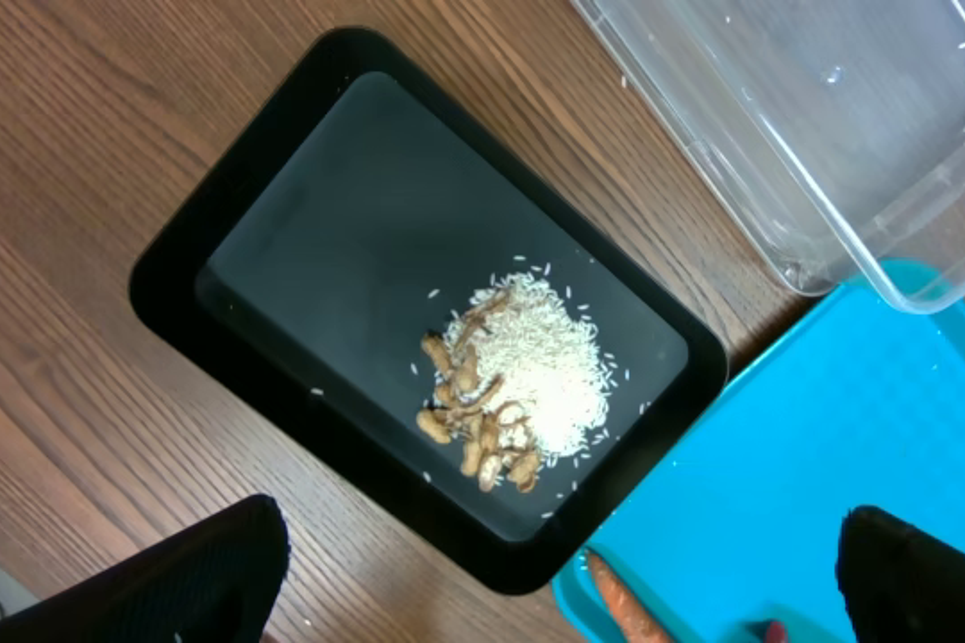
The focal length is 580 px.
Not the length, the width: how wide is the black tray (millimetres)? -> The true width of the black tray is 272 millimetres.
